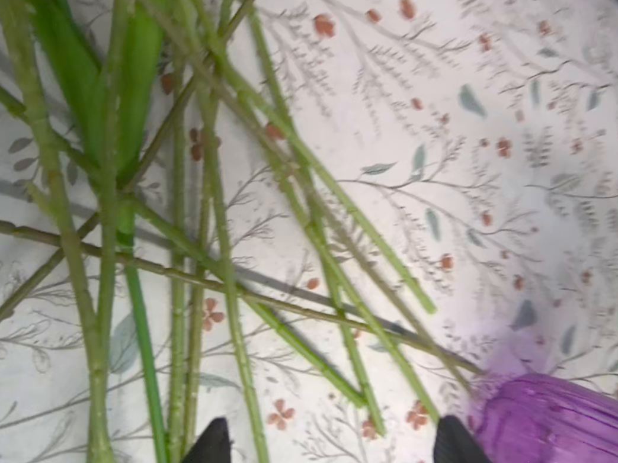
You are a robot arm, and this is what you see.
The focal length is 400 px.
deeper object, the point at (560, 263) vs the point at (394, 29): The point at (560, 263).
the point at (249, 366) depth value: 20.5 centimeters.
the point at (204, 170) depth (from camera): 20.0 centimeters.
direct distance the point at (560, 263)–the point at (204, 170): 30.2 centimeters.
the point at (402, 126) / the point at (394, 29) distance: 6.4 centimeters.
